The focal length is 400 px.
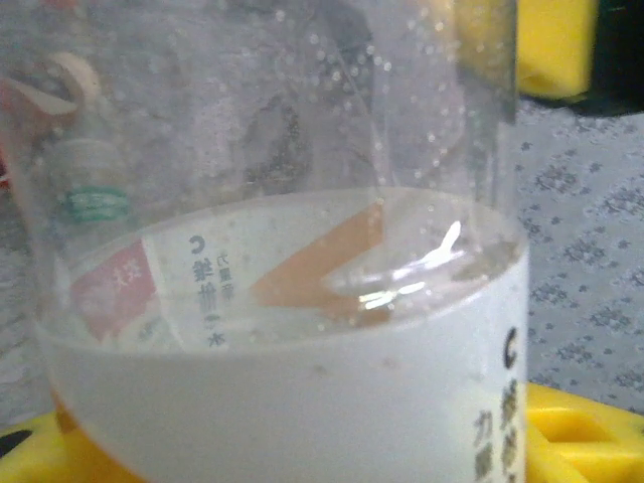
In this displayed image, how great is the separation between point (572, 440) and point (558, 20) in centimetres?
12.0

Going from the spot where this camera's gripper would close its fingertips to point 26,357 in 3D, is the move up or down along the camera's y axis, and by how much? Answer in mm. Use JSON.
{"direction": "down", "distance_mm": 24}

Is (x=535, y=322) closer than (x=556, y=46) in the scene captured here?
No

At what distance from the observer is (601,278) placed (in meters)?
0.554

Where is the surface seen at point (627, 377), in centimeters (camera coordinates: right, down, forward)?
(46.0, 20.8, 59.7)

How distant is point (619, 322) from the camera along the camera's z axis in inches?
22.33

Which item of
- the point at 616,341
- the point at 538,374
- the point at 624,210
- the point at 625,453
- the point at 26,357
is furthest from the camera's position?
the point at 538,374

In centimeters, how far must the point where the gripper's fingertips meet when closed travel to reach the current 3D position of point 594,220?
56.8

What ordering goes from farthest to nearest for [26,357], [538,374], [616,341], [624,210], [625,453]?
[538,374], [616,341], [624,210], [26,357], [625,453]

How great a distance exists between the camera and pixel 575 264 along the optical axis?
1.854 feet

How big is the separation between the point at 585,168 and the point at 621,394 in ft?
1.234

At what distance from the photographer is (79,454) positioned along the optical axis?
58 millimetres

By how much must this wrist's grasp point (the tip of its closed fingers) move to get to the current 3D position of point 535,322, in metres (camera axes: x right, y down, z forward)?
(0.338, 0.096, 0.544)

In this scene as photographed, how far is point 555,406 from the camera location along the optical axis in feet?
0.224

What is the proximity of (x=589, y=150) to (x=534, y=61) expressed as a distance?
462mm

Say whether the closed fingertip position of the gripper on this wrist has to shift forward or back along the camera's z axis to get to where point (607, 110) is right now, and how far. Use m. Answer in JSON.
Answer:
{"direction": "forward", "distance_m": 0.039}

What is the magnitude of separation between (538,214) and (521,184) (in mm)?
51

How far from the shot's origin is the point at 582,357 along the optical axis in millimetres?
621

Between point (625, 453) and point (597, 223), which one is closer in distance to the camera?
point (625, 453)

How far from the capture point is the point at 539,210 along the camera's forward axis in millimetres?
558

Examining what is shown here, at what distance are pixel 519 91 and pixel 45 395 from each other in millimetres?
260

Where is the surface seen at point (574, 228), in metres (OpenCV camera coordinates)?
(0.344, -0.018, 0.545)

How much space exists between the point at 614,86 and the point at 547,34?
2.9 cm

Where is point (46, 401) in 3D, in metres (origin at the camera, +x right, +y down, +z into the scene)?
(-0.145, 0.083, 0.202)

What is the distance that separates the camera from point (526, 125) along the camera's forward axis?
1.698 feet

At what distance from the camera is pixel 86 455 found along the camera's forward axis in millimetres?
58

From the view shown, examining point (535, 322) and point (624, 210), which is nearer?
point (624, 210)
